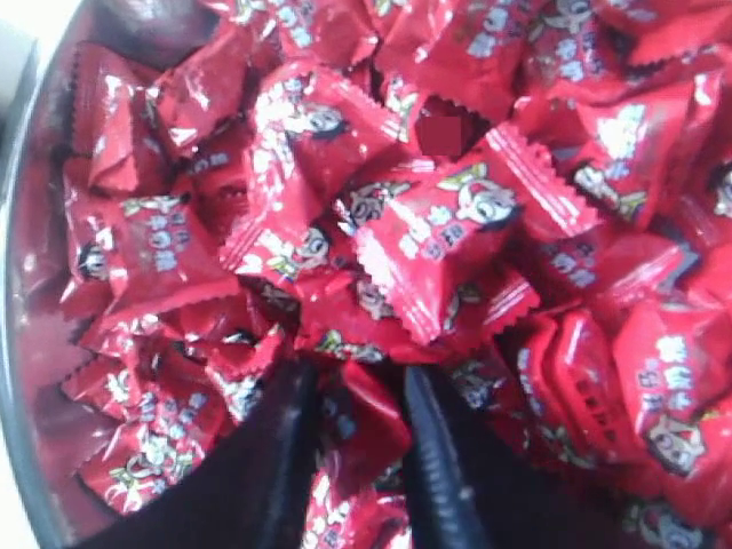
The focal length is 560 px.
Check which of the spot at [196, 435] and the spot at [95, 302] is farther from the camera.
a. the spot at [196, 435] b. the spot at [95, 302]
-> b
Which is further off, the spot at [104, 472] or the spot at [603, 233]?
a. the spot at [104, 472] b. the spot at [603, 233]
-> a
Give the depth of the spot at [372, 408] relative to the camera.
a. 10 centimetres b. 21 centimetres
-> a
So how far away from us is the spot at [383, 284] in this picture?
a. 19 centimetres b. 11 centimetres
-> b
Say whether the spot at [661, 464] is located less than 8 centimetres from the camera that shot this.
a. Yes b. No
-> b
